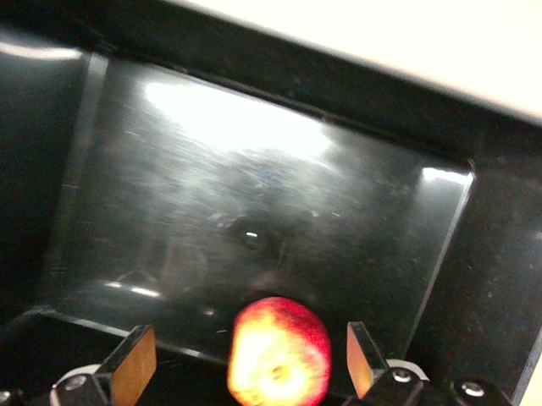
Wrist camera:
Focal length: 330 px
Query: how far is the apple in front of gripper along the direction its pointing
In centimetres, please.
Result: approx. 4.0 cm
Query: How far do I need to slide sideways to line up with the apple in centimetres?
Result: 1.4 cm right
